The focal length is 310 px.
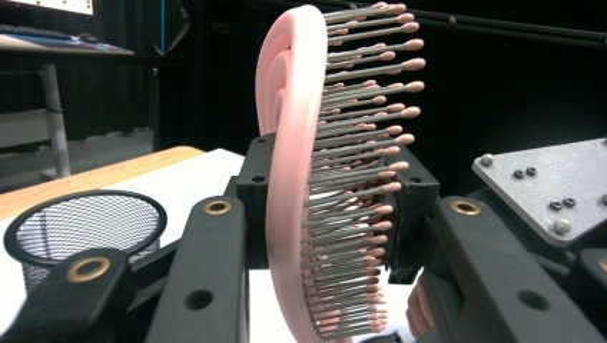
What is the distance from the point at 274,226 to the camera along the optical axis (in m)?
0.076

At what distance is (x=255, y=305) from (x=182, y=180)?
27.2cm

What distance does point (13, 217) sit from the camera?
1.138ft

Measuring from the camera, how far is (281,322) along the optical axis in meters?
0.279

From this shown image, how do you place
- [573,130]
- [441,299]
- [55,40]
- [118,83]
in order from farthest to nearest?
1. [118,83]
2. [55,40]
3. [573,130]
4. [441,299]

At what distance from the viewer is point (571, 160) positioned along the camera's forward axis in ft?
0.540

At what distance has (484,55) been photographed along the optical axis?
0.952 meters

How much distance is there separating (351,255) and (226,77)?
1.407 m

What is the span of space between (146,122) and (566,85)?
2.578m

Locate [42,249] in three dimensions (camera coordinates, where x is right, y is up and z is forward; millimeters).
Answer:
(-177, -53, 209)

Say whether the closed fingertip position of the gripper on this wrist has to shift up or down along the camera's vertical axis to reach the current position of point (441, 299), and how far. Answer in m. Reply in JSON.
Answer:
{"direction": "down", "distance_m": 0.028}

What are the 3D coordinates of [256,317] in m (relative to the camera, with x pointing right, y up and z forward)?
(-0.042, -0.132, 0.278)

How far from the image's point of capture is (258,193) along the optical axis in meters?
0.082

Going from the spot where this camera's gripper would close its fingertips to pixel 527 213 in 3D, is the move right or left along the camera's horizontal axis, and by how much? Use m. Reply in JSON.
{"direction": "right", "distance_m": 0.096}

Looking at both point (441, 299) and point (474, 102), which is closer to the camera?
point (441, 299)

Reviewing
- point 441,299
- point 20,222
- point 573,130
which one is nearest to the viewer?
point 441,299

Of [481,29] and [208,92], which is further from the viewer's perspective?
[208,92]

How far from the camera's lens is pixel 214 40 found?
135.6 centimetres

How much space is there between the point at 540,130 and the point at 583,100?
4.87 inches

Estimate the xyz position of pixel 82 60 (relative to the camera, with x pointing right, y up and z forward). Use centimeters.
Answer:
(-74.1, 37.3, 103.2)

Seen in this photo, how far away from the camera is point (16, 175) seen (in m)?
1.615

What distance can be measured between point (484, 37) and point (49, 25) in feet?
7.020

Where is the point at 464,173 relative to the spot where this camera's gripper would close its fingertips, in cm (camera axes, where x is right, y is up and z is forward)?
(53.7, -0.4, 94.0)

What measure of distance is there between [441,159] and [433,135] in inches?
3.53

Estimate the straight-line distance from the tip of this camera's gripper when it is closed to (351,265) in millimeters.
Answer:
33

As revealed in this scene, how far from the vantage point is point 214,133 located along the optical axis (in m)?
1.508

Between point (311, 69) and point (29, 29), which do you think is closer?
point (311, 69)
